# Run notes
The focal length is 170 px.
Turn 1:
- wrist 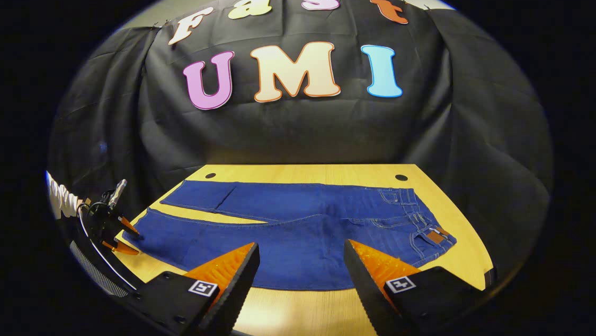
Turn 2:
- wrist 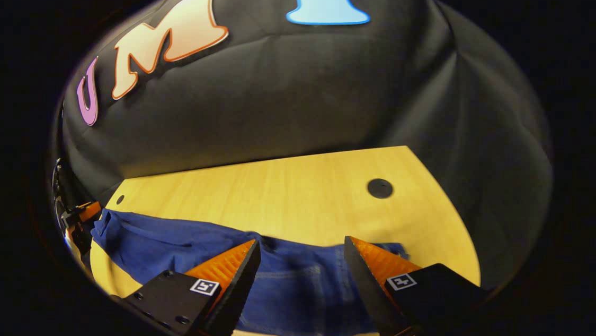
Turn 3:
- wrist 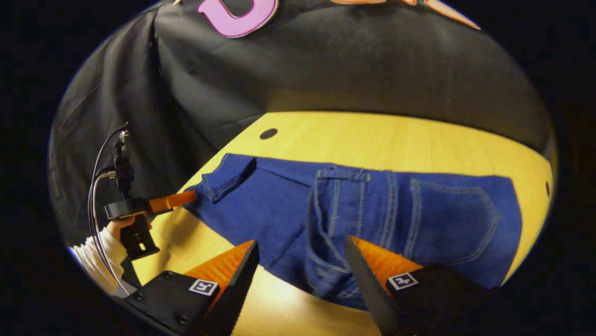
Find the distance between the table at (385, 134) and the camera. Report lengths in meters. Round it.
0.36

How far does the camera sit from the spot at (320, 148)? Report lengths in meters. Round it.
0.41

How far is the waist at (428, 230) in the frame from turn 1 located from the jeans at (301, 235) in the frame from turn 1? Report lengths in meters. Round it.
0.31

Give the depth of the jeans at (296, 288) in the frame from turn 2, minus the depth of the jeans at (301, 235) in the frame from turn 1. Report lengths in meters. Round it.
-0.20

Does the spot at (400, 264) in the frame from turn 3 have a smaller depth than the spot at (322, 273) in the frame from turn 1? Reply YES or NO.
YES

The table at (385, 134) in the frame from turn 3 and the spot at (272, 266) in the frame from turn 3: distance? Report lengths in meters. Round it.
0.39

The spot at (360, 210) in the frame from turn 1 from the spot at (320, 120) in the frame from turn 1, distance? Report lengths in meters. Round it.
0.45

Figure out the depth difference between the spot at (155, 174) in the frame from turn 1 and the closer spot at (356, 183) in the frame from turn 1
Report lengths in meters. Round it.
0.26

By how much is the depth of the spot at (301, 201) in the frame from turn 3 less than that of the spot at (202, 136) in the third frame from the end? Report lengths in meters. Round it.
0.45

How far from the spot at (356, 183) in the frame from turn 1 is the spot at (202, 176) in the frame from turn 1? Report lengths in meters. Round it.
0.68

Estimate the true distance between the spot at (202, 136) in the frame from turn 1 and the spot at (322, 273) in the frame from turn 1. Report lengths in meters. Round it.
0.84

